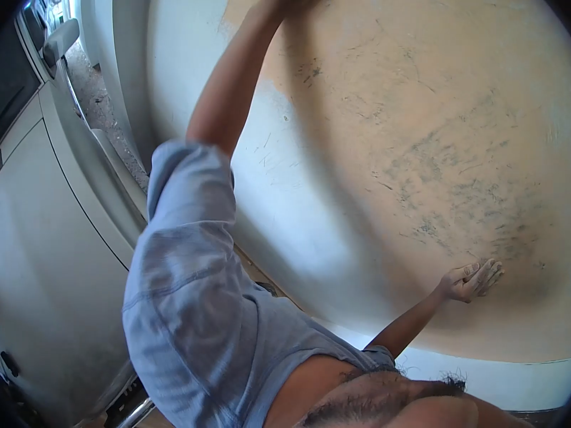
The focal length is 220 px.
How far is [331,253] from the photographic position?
636 millimetres

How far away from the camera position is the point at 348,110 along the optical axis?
29.4cm

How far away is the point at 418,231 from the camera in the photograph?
0.355 m

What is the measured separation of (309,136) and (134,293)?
370mm

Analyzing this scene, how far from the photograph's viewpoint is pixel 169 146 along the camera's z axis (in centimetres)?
23.0

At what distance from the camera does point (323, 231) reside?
58.5cm

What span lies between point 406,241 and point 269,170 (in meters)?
0.373

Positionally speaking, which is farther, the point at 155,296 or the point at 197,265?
the point at 197,265

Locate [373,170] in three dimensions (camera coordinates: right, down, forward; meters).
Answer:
(0.147, -0.073, 0.342)

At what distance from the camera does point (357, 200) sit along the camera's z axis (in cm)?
42.2

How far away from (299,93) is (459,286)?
0.454 metres

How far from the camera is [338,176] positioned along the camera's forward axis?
0.416m

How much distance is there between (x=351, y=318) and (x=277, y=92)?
1.003m

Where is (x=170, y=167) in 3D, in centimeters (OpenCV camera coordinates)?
(-13.3, -5.4, 22.5)

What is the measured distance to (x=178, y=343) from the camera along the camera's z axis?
12.5 centimetres

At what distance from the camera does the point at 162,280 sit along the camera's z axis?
14.9cm

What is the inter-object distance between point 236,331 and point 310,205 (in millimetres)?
418

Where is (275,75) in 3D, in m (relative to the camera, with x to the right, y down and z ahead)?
(-0.017, -0.240, 0.325)

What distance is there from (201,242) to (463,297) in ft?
1.454
